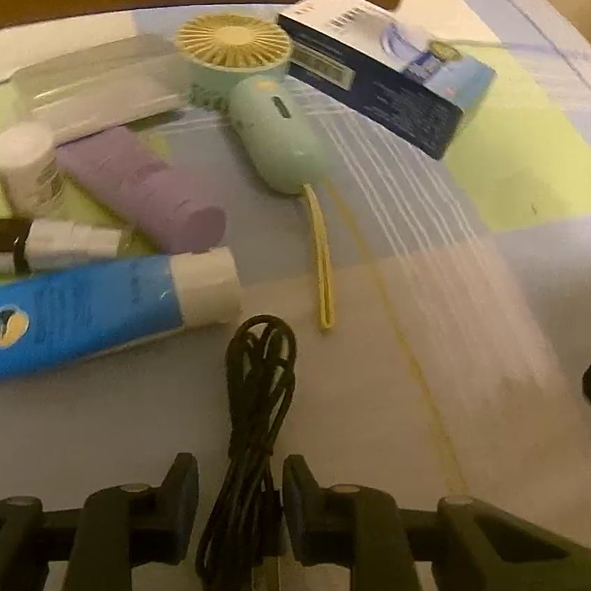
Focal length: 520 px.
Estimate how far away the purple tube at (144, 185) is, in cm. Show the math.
Actual span ≈ 2.9 cm
Endpoints: (121, 216), (164, 161)
Apparent span = √((164 − 121)² + (216 − 161)²) = 70 px
Distance from the camera = focal length × actual span / apparent span = 520 × 2.9 / 70 = 21.5 cm
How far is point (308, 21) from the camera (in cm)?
24.8
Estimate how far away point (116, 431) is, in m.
0.18
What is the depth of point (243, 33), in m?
0.24
